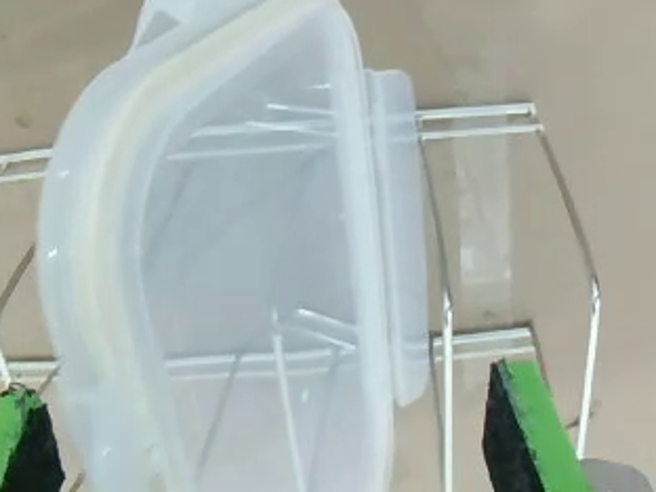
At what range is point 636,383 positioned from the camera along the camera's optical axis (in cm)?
28.4

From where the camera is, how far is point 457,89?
9.45 inches

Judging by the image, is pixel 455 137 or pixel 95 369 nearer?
pixel 95 369

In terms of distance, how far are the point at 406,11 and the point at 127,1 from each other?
92mm

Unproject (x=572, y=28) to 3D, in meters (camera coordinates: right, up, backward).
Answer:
(0.078, 0.068, -0.227)

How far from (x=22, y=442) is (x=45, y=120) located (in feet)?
0.565

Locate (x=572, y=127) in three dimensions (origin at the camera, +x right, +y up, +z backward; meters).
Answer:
(0.081, 0.039, -0.242)

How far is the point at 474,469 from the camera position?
31.2 centimetres

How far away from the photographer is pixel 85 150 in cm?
10.6

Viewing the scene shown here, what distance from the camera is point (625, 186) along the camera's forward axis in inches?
9.80

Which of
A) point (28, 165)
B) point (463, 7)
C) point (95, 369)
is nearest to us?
point (95, 369)

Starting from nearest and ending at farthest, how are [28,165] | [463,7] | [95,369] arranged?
1. [95,369]
2. [463,7]
3. [28,165]

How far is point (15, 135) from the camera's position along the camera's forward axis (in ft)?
0.862

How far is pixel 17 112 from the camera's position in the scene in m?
0.259

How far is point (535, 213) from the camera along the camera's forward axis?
0.257 metres

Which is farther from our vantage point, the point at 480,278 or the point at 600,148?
the point at 480,278

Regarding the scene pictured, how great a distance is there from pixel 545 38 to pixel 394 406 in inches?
5.88

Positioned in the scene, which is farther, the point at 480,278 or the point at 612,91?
the point at 480,278

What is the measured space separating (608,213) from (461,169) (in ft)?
0.180

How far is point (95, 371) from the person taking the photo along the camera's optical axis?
10.9 cm

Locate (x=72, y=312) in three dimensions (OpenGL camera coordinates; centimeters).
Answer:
(-3.7, -1.0, -10.7)

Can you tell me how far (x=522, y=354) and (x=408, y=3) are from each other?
13.6 centimetres

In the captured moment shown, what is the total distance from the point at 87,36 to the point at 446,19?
120 millimetres
